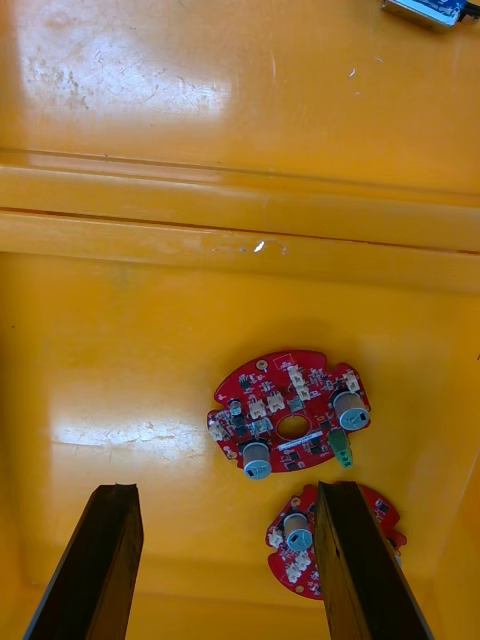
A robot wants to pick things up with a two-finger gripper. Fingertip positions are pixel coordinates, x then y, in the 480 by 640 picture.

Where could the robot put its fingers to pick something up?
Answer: [[237, 348], [278, 474]]

